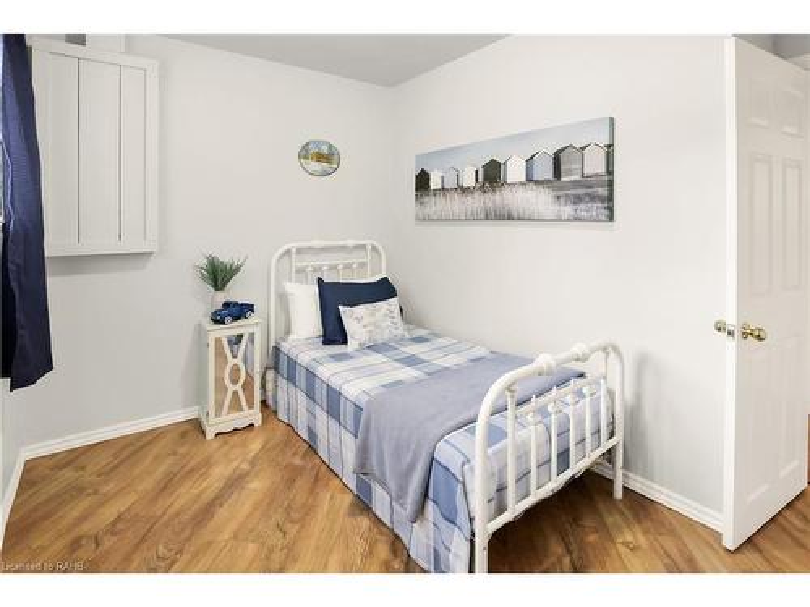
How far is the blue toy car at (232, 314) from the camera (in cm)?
292.9
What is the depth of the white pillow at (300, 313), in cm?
327.1
